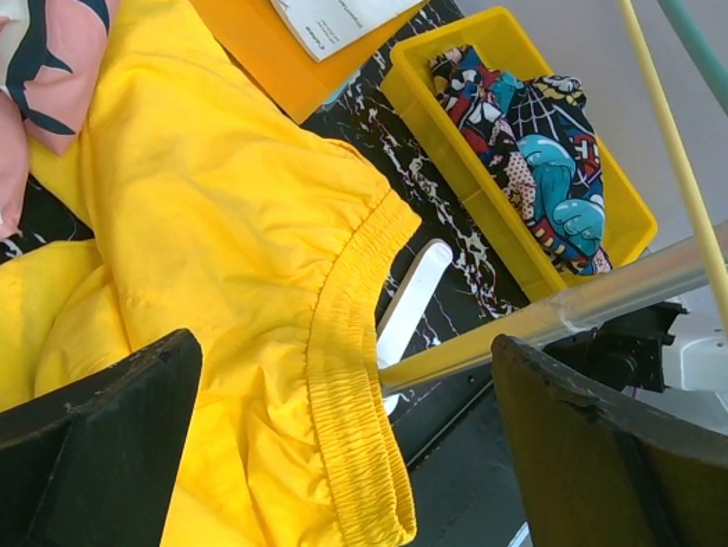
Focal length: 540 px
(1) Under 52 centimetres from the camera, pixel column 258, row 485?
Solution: yep
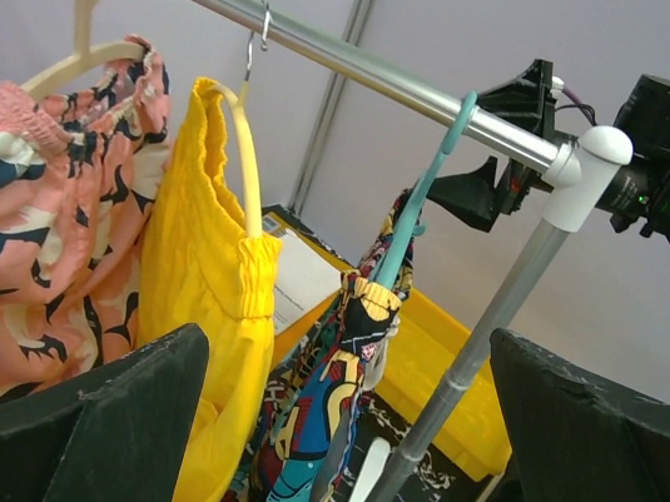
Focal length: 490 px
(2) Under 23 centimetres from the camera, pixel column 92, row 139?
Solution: nope
